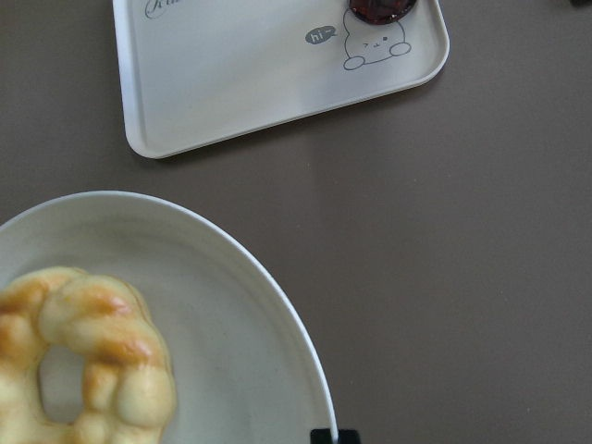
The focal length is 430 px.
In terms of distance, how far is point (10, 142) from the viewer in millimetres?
461

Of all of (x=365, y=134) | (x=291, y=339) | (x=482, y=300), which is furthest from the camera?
(x=365, y=134)

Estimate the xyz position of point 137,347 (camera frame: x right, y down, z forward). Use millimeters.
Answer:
(-65, 51, 173)

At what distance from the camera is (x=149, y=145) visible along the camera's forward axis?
41.5 centimetres

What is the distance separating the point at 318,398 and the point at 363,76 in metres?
0.293

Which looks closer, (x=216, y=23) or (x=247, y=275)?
(x=247, y=275)

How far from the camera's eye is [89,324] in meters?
0.175

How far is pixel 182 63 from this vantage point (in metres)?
0.424

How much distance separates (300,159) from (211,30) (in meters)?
0.165

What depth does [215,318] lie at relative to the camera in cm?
18.6

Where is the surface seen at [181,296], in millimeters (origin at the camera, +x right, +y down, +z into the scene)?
(-51, 34, 189)

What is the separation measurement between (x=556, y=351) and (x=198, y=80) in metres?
0.380

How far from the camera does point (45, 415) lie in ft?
0.620

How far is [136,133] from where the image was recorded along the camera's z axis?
1.373ft

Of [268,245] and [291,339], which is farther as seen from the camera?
[268,245]

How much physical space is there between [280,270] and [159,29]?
0.917ft

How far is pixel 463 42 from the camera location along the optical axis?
0.362 metres

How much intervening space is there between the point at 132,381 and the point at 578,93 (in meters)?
0.367

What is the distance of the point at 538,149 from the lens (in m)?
0.334

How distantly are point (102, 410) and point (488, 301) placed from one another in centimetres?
27.1

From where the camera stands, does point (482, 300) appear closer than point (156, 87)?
Yes

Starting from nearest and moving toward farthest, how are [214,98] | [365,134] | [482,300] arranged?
[482,300] < [365,134] < [214,98]

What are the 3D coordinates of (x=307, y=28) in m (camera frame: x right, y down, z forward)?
(0.010, -0.179, 0.397)
